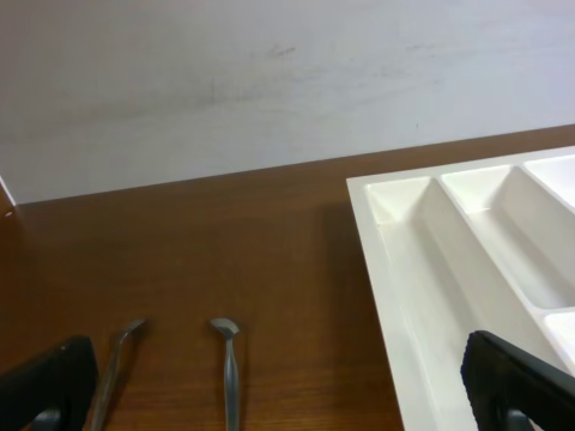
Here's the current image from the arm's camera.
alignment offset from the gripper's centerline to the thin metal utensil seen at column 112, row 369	left 14 cm and down 18 cm
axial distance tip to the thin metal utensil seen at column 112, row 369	16 cm
